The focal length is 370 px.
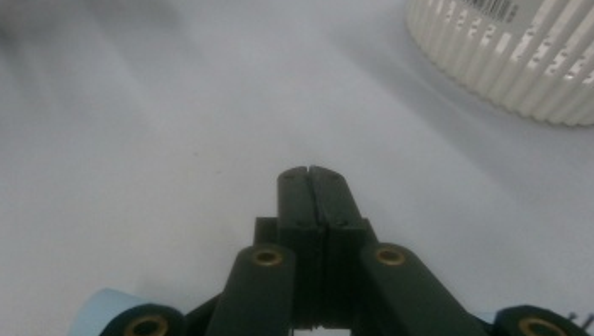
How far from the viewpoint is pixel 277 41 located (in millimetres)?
246

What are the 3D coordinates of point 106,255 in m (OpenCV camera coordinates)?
(-0.083, 0.038, 0.155)

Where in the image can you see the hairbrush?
(99, 324)

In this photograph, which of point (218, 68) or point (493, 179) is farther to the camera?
point (218, 68)

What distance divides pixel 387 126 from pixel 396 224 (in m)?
0.06

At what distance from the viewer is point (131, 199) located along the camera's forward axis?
17.2 centimetres

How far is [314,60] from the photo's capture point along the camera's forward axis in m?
0.24

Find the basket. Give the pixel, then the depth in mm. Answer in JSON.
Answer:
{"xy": [535, 44], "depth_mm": 169}

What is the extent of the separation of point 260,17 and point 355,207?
21.2 centimetres

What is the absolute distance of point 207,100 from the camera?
212 mm

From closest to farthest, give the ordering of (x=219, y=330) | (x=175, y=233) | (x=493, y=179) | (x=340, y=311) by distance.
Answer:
(x=219, y=330), (x=340, y=311), (x=175, y=233), (x=493, y=179)

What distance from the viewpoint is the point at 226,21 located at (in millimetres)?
257

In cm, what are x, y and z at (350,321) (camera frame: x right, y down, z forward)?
(1.1, 3.3, 7.9)

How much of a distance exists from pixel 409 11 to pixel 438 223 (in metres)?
0.14

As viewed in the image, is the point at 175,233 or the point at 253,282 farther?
the point at 175,233

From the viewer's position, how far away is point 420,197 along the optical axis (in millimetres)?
179

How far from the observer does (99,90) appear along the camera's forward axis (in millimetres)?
212

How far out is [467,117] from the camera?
0.21 m
